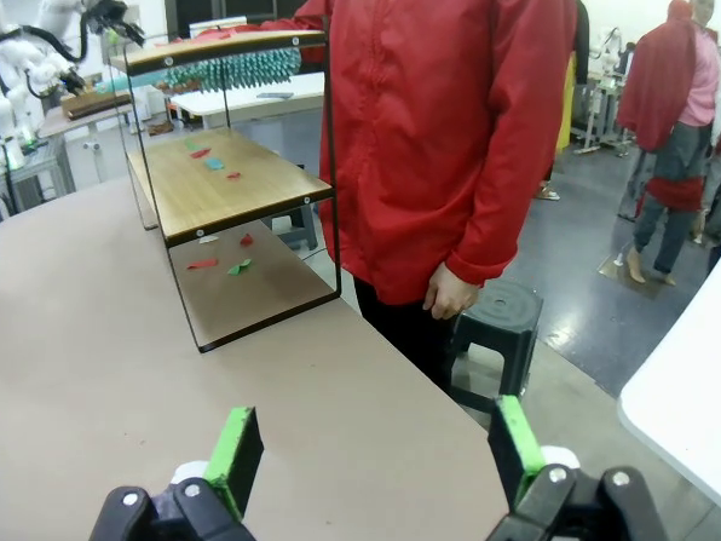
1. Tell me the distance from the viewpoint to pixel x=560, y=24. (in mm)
466 mm
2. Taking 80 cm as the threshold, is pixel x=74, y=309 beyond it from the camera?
no
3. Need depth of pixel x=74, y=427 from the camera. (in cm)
39.9 cm
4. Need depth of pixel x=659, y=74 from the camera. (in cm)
150.1 cm
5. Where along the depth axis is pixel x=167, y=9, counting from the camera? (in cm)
516.0 cm
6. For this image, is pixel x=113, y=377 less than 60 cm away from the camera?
yes
